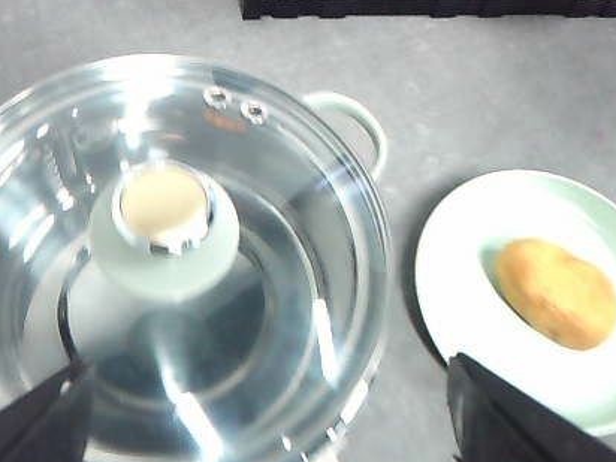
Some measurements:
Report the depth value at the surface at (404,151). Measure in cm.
57.8 centimeters
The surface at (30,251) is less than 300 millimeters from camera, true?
nope
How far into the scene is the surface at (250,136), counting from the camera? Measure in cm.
40.1 centimeters
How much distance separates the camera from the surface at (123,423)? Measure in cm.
40.7 centimeters
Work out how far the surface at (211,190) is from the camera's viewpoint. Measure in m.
0.312 meters
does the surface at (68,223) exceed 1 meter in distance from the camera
nope
